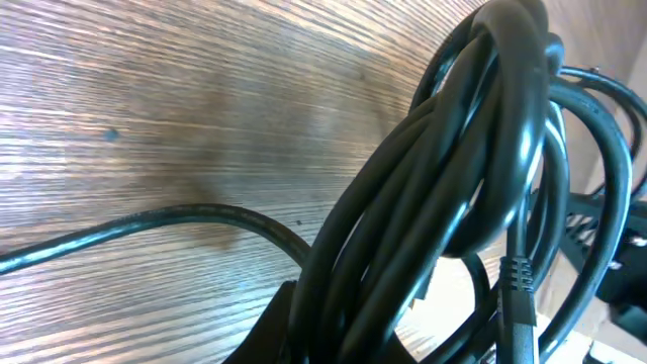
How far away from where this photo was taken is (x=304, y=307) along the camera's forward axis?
0.248ft

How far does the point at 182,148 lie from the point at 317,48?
7.3 centimetres

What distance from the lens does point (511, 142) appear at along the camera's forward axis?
2.41 inches

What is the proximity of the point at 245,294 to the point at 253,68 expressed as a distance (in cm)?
10.4

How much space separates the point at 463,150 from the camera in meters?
0.066

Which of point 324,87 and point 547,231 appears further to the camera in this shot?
point 324,87

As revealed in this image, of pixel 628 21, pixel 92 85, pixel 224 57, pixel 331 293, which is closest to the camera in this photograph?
pixel 331 293

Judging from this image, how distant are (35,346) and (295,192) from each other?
0.357 ft

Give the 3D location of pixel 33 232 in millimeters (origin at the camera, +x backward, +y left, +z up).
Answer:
(-97, 87, -15)

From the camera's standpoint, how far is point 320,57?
0.149 m

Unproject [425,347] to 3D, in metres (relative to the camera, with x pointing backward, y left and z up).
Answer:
(-0.345, -0.107, -0.174)

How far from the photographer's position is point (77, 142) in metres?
0.098

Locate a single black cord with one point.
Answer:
(152, 219)

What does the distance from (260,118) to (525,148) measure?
102 mm

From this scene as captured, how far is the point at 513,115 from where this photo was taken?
0.062 meters

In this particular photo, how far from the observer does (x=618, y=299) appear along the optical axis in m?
0.206

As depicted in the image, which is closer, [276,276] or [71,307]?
[71,307]

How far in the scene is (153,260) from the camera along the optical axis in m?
0.124
